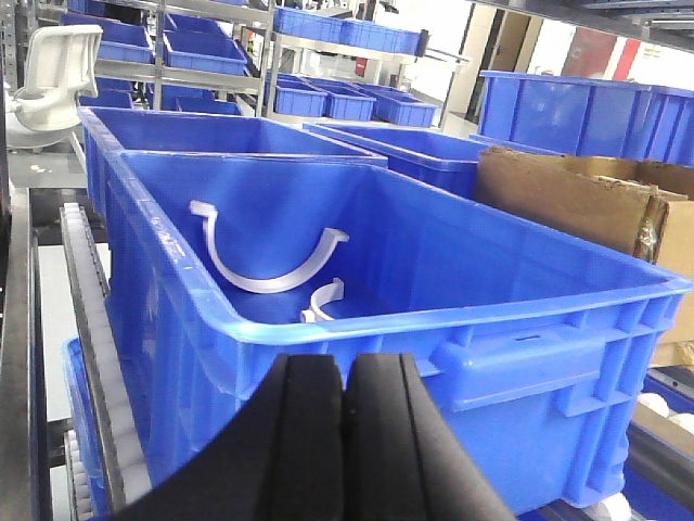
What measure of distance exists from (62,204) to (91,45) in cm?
152.8

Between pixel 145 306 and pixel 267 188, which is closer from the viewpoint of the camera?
pixel 145 306

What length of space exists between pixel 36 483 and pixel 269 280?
36.1 cm

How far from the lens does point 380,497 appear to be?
0.071m

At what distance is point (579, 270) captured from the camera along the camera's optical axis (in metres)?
0.426

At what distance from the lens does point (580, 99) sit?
1110mm

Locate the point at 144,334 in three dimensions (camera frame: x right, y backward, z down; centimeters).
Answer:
(-13.9, -39.0, 7.2)

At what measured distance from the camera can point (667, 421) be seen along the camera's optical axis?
451 mm

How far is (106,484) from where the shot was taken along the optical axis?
14.82 inches

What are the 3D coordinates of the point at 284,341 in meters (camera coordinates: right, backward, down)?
(-0.021, -0.211, 0.042)

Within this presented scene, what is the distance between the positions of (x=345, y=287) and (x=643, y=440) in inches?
14.11

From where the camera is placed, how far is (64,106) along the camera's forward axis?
7.123 feet

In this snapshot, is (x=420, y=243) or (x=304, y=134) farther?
(x=304, y=134)

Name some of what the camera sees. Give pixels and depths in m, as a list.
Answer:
- large blue bin [510, 327]: 0.278 m

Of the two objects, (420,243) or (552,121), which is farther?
(552,121)

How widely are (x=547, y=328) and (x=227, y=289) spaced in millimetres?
425

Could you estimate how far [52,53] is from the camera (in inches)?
78.93

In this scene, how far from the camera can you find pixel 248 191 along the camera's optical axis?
623 millimetres
